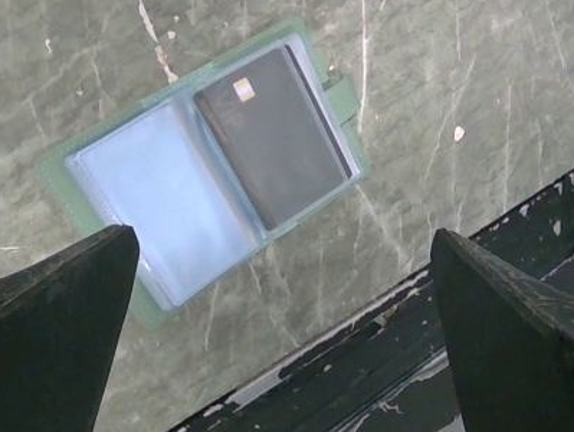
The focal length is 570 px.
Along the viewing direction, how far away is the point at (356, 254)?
35.4 centimeters
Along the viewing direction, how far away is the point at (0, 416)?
8.6 centimeters
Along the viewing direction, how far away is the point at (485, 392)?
8.9 centimeters
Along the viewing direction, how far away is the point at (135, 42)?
27.6 centimeters
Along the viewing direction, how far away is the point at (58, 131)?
26.7 centimeters
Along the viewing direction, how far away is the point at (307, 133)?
31.1 centimeters
